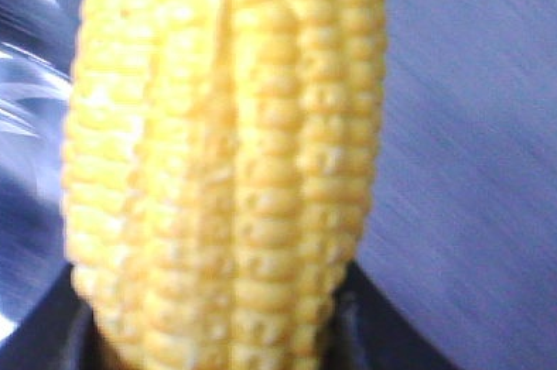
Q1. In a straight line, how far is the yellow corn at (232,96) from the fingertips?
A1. 2 inches

